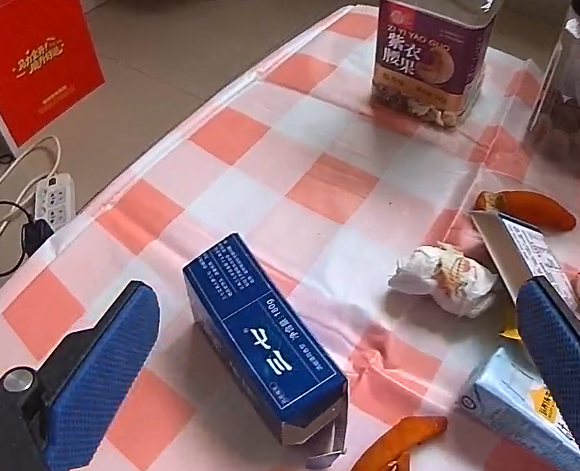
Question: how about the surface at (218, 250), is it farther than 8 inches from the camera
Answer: yes

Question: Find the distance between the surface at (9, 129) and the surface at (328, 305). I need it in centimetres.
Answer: About 78.8 centimetres.

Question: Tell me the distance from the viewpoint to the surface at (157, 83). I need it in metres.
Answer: Looks like 0.898 metres.

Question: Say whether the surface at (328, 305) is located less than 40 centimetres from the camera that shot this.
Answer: yes

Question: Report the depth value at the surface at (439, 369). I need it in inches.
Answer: It's 10.5 inches away.

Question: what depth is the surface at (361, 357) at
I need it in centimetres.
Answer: Looks like 27.7 centimetres.

